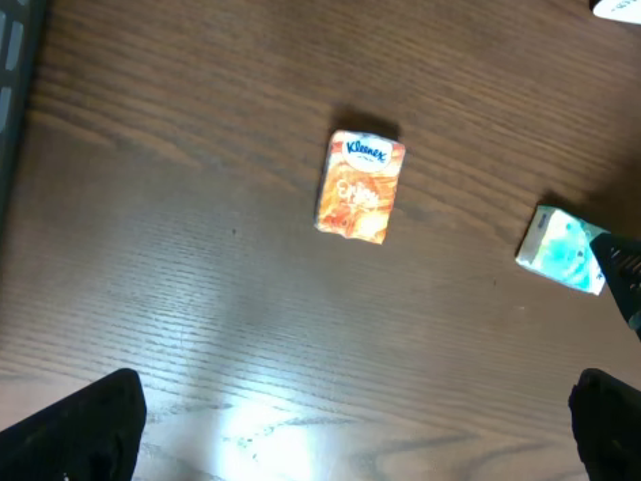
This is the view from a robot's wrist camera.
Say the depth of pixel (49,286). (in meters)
From the viewpoint of this photo, pixel (49,286) is 0.331 m away.

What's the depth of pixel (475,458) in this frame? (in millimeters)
The camera sees pixel (475,458) at a depth of 402 mm.

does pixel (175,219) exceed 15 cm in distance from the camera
Yep

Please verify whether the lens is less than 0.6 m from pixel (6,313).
Yep

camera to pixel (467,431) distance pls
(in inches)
Seen from the camera, pixel (467,431) lies at a depth of 15.6 in.

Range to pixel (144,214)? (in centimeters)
Pixel (144,214) has a depth from the camera of 32.9 cm.

